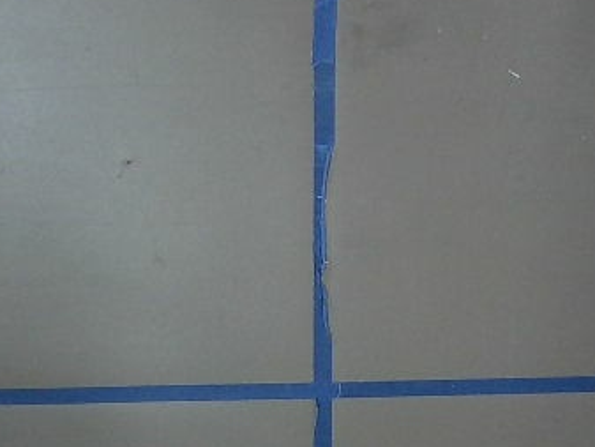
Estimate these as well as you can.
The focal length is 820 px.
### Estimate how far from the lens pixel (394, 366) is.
43.0 cm

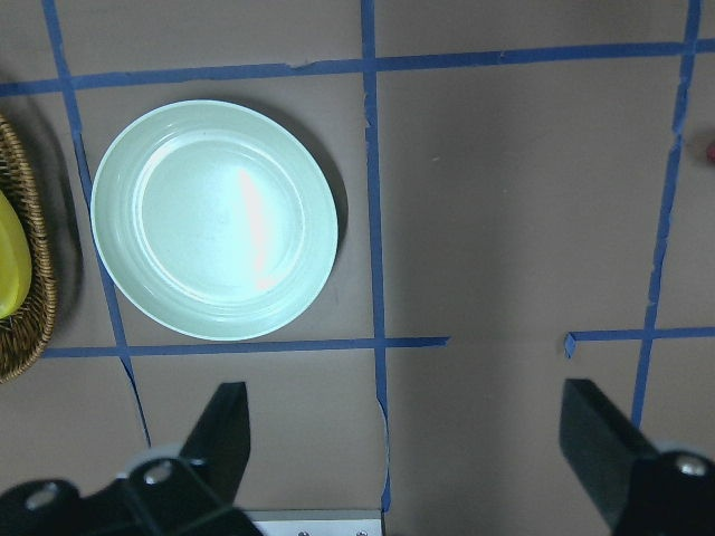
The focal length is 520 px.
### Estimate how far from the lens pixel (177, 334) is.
48.0 cm

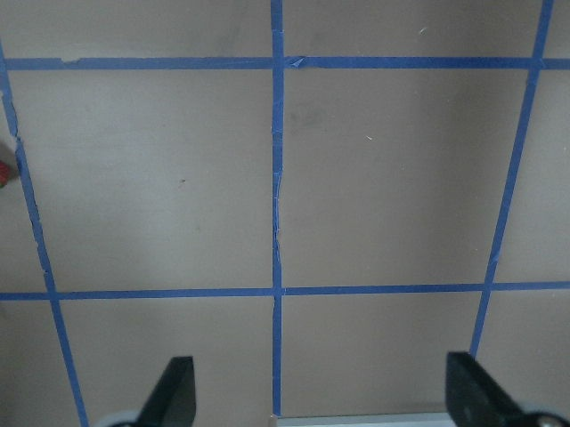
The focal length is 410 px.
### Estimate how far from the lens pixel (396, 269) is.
44.8 cm

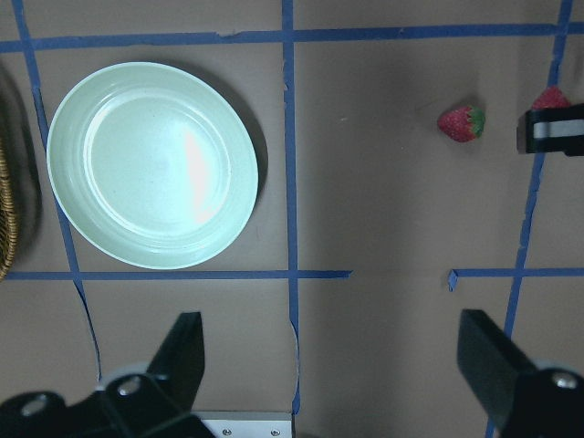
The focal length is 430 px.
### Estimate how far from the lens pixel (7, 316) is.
49.2 cm

